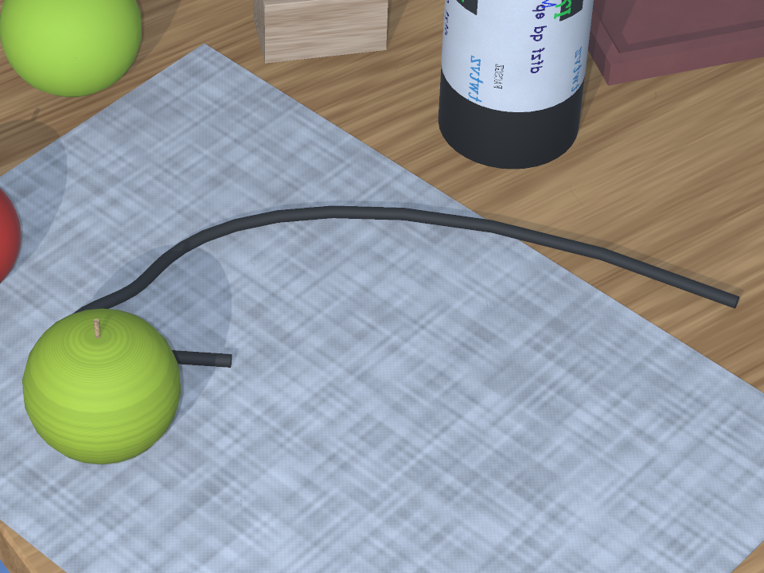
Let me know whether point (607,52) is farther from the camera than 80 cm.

Yes.

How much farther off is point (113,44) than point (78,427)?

18.5 cm.

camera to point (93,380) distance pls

106.7 cm.

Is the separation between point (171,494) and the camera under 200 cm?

Yes.

